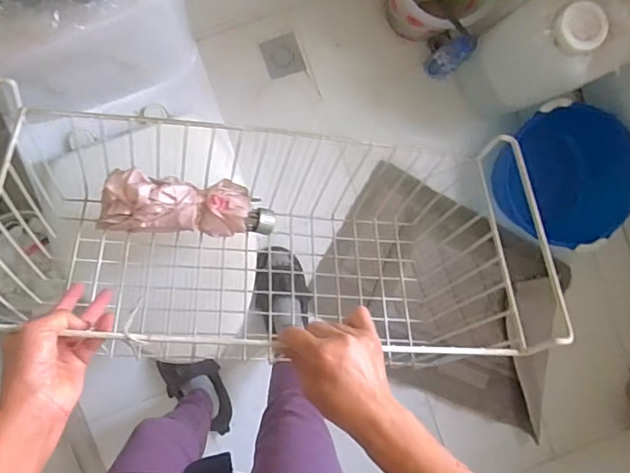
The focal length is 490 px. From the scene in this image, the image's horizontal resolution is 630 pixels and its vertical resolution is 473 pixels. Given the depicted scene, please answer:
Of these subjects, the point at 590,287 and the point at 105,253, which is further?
the point at 590,287

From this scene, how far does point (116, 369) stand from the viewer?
126.2cm

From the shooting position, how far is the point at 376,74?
4.517 ft

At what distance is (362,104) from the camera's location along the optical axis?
4.559 feet

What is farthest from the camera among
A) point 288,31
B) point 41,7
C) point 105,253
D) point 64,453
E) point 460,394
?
point 460,394

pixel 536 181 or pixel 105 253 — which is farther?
pixel 536 181

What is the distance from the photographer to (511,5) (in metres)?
1.143

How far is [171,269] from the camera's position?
2.283 ft

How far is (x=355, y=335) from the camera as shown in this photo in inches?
19.74

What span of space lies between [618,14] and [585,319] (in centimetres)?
90.0

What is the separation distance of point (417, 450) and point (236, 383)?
3.143 feet

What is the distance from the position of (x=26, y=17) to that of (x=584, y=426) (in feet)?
5.708

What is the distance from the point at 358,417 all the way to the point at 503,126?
3.799ft

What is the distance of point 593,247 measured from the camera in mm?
1358

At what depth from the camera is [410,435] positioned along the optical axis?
45.4 centimetres

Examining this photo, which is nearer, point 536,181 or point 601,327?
point 536,181

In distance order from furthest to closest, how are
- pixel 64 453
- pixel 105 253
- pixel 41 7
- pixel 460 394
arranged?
pixel 460 394, pixel 64 453, pixel 105 253, pixel 41 7

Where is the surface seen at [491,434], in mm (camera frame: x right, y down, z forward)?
(474, 538, 1394)

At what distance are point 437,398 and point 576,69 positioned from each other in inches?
34.59

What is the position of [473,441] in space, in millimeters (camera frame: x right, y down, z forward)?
(427, 561, 1397)

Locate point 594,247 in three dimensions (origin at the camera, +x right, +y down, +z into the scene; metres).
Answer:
(0.721, 0.029, 1.358)

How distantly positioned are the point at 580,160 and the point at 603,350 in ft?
1.987

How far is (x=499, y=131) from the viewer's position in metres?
1.415
